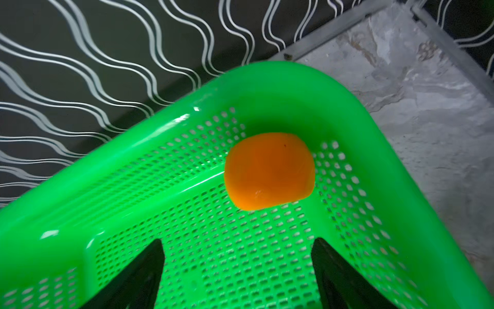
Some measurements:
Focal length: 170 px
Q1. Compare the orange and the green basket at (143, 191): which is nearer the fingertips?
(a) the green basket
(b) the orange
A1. b

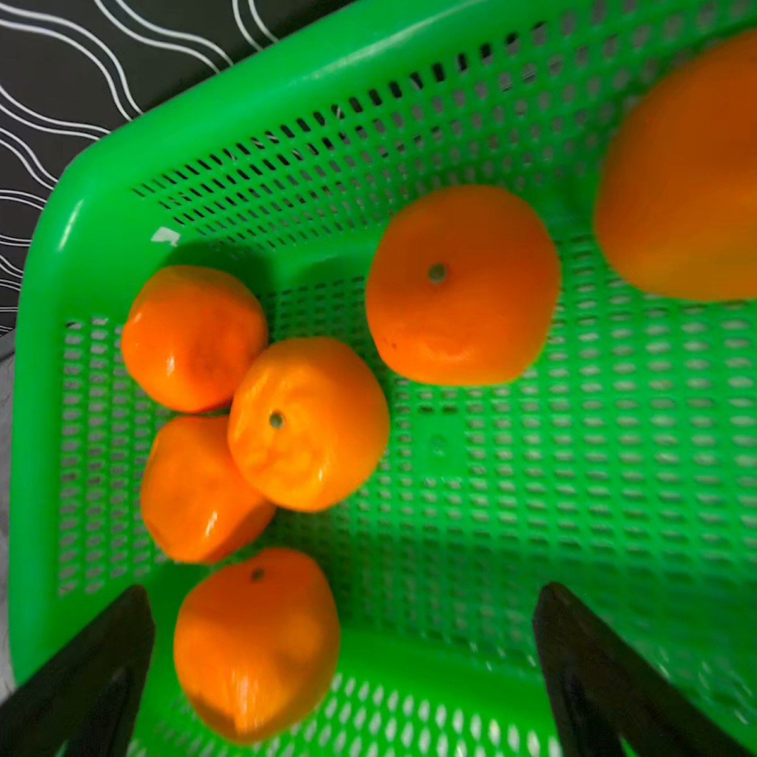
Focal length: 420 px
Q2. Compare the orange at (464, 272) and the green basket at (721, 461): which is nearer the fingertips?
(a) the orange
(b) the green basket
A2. a

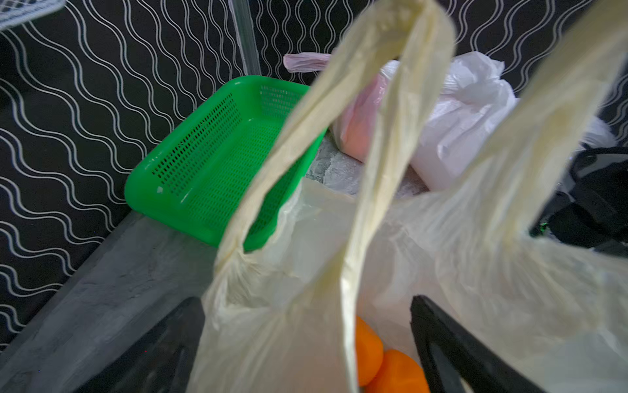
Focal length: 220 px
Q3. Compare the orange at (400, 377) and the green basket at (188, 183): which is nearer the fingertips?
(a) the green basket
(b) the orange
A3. b

